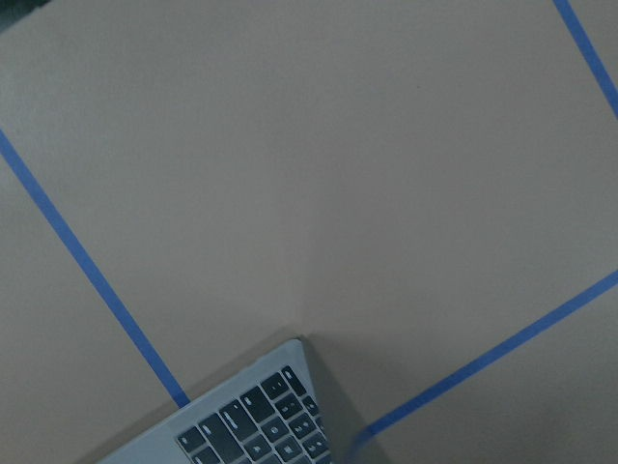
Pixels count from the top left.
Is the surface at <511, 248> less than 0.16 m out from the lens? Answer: No
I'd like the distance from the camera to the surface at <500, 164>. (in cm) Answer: ~34.0 cm
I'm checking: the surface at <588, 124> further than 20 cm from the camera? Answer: Yes
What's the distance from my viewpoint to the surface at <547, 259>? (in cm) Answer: ~35.0 cm
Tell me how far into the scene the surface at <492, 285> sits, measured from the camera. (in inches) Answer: ~13.8 in
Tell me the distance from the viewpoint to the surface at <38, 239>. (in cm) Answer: ~32.3 cm
